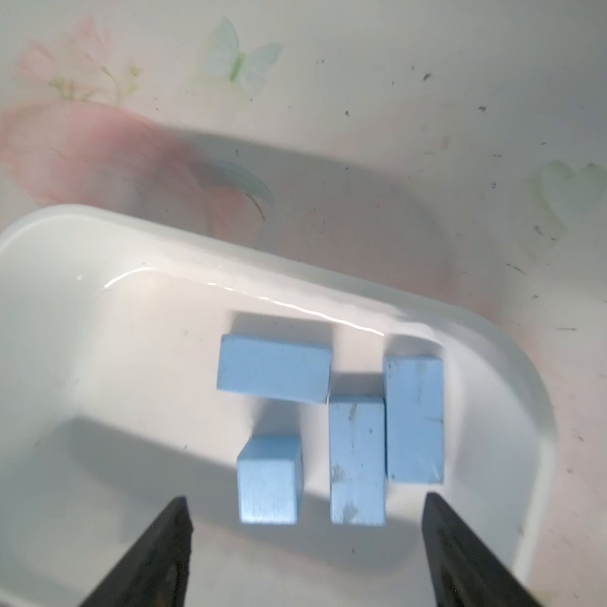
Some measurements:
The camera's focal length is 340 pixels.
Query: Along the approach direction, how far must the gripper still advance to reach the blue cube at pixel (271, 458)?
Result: The blue cube at pixel (271, 458) is 2.3 in ahead.
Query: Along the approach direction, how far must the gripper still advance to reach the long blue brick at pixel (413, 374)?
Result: The long blue brick at pixel (413, 374) is 3.2 in ahead.
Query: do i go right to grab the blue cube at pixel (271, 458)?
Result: no
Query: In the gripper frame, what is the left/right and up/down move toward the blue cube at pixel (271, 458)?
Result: To line the gripper up with the blue cube at pixel (271, 458) in its own frame, it should move 0.6 in to the left and 1.8 in down.
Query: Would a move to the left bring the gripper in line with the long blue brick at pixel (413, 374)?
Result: no
